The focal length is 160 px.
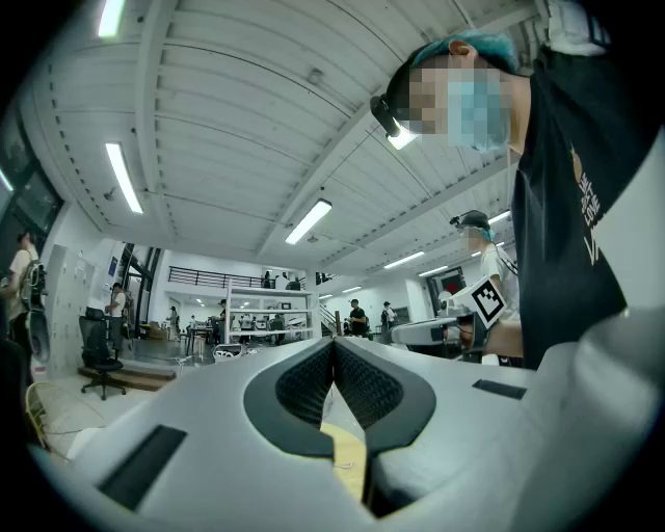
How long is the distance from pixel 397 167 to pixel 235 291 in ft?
11.335

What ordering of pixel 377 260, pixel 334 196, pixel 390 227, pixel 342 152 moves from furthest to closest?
pixel 377 260 → pixel 390 227 → pixel 334 196 → pixel 342 152

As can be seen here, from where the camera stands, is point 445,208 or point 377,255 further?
point 377,255

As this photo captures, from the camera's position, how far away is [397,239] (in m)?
3.770

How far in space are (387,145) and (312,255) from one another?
3176 millimetres

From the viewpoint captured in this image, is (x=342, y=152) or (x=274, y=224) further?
(x=274, y=224)

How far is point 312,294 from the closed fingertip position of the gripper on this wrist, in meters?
3.840

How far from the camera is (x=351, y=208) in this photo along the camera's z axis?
256.7cm

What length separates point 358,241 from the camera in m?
3.658

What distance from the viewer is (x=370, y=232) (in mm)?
3354

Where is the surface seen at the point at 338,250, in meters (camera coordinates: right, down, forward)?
(0.132, -0.299, 4.107)

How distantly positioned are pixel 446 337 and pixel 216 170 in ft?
7.874

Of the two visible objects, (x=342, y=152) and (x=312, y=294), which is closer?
(x=342, y=152)

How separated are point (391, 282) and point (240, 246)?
4.721m

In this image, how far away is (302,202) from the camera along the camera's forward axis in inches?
90.69

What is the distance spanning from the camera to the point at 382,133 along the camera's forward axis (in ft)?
4.479

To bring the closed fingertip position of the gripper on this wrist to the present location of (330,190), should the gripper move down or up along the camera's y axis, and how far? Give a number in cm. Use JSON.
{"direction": "up", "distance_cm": 108.8}

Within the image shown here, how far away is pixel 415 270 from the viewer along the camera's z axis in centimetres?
542.5

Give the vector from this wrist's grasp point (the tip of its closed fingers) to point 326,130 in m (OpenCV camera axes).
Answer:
(-0.073, -1.394, 1.211)

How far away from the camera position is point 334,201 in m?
2.359

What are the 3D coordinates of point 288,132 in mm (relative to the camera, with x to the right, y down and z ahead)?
(-452, -1314, 1291)

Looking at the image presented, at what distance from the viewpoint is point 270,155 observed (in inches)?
59.08

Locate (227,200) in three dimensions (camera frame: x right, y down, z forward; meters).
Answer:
(-1.575, -0.927, 1.991)

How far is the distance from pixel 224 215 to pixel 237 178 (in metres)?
0.904

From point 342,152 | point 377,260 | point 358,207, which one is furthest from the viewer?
point 377,260

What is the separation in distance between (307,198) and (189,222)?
7.364ft

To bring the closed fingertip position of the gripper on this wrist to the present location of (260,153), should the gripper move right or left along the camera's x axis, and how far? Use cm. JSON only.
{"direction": "left", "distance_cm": 81.5}
